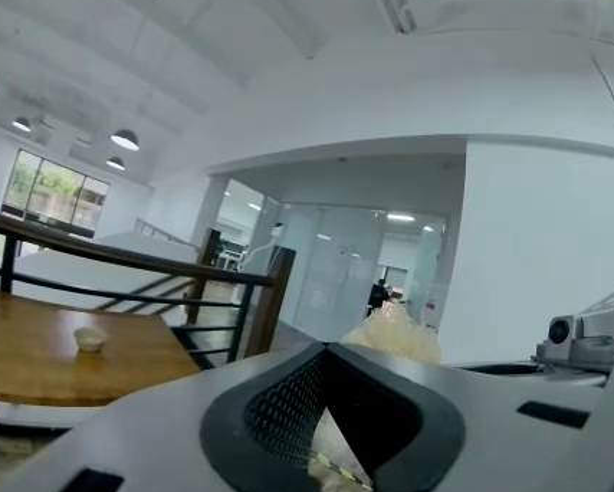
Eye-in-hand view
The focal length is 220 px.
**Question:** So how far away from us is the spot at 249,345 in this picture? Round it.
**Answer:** 1.69 m.

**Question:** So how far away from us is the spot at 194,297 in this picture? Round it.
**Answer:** 2.61 m.

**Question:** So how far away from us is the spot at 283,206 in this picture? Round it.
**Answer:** 4.85 m.

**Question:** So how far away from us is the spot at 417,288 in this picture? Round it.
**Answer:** 3.14 m.

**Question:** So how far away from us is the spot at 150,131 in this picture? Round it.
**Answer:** 4.54 m.

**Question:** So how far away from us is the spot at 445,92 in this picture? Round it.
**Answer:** 1.09 m.

